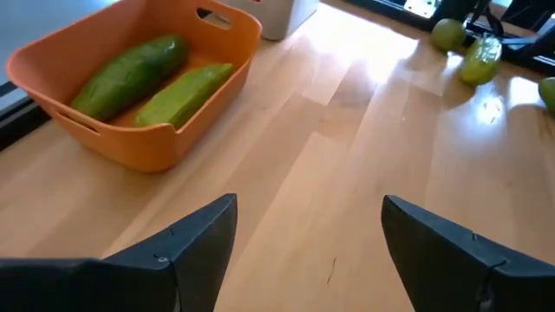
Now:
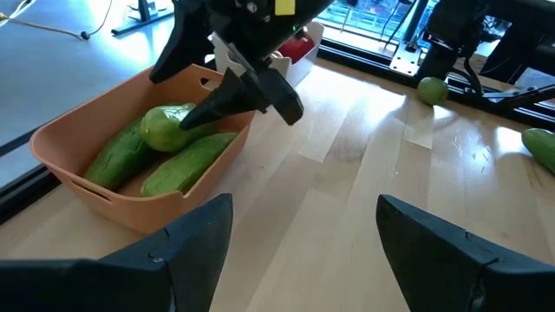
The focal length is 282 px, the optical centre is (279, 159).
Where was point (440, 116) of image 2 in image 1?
[453, 63]
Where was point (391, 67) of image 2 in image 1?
[405, 7]
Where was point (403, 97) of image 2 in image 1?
[416, 41]
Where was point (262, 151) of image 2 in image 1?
[263, 91]
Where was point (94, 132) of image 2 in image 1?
[78, 60]
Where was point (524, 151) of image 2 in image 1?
[538, 102]
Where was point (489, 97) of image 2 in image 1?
[509, 43]
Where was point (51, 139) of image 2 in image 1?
[31, 65]
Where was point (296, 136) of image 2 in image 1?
[300, 77]
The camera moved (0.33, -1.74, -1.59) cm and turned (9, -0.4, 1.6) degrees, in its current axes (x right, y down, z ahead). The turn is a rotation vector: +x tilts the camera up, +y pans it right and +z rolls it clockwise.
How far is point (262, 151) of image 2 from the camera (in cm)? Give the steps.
In image 1: (263, 91)
Lens distortion: small
With the camera's turn undone = (263, 91) rotated by (-9, 0.4, -1.6) degrees = (264, 137)
Parallax in y = 137 - 151 = -14 px
Pixels from centre = 137 - 159 = -22 px
Depth = (focal length × move down - pixels from centre × move ahead) / parallax = (282 × (-1.74) - (-22) × (-1.59)) / (-14) = (-490.68 - 34.98) / (-14) = -525.66 / (-14) = 37.5 cm
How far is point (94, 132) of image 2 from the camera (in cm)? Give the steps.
In image 1: (78, 60)
Lens distortion: small
With the camera's turn undone = (78, 60) rotated by (-9, 0.4, -1.6) degrees = (87, 113)
Parallax in y = 113 - 132 = -19 px
Pixels from centre = 113 - 159 = -46 px
Depth = (focal length × move down - pixels from centre × move ahead) / parallax = (282 × (-1.74) - (-46) × (-1.59)) / (-19) = (-490.68 - 73.14) / (-19) = -563.82 / (-19) = 29.7 cm
